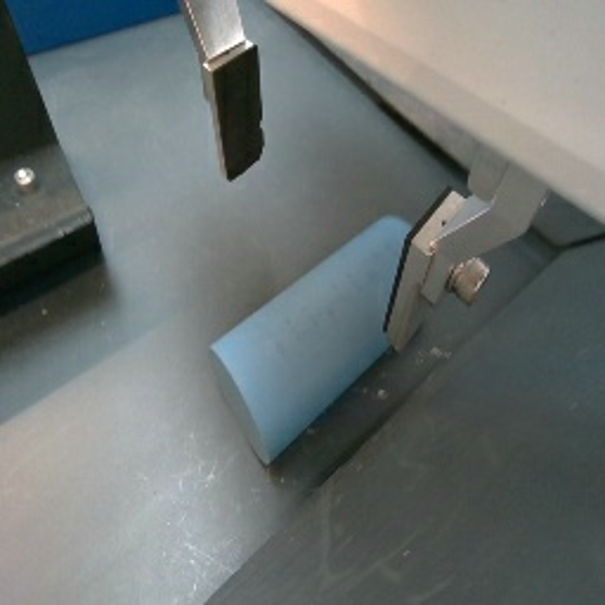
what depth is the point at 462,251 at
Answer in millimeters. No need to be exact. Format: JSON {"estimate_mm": 102}
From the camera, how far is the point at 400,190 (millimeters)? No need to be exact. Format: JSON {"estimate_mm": 231}
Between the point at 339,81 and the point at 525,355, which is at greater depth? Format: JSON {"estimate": "point at 339,81"}
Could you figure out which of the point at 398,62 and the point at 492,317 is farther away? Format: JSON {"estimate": "point at 492,317"}
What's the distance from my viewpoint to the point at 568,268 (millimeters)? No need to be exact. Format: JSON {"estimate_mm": 180}
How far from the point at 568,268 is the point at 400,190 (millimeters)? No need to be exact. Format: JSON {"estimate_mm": 94}
